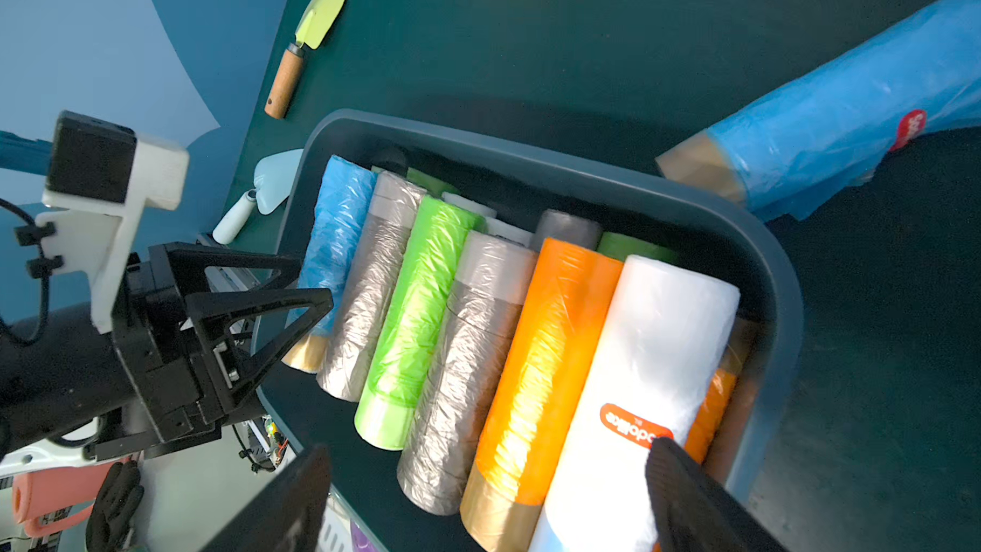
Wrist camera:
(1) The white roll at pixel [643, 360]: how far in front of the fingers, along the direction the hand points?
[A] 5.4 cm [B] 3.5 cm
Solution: A
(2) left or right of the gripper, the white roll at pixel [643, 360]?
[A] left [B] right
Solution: B
